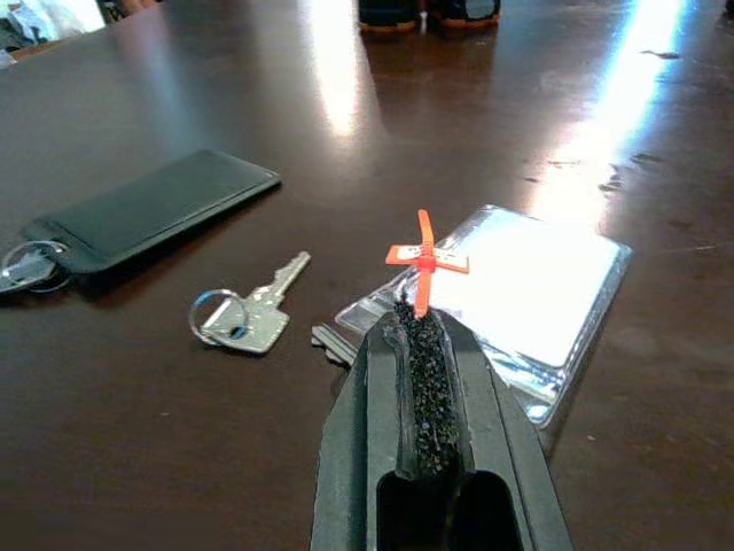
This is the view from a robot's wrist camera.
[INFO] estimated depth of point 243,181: 24.0 cm.
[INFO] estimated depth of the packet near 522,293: 17.1 cm.
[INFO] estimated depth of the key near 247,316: 17.0 cm.
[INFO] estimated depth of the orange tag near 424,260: 11.5 cm.
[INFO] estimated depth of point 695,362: 14.8 cm.
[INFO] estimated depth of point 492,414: 7.5 cm.
